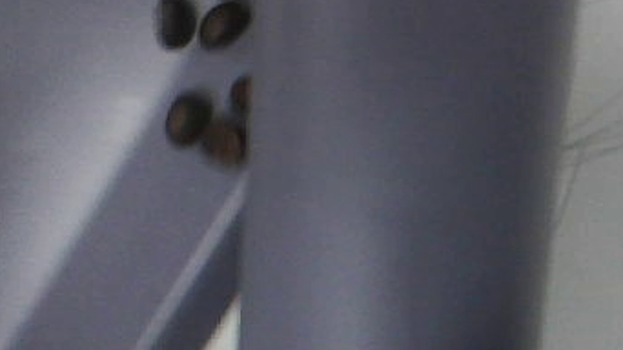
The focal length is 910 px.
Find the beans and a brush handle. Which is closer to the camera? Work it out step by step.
Beans: at (223, 22), depth ≈ 15.9 cm
Brush handle: at (407, 276), depth ≈ 8.3 cm
Compare the depths: 8.3 < 15.9
Closer to the camera: brush handle
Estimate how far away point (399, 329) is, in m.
0.084
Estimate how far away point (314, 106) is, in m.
0.084
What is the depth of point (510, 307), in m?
0.088
